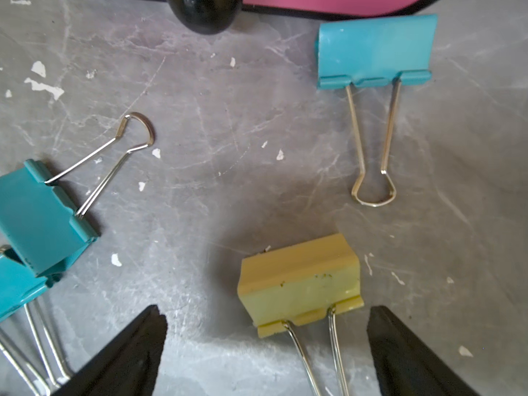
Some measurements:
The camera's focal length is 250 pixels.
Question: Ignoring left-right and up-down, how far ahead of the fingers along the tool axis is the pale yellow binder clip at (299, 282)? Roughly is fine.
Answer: About 0.01 metres.

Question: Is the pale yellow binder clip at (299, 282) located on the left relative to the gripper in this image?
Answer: No.

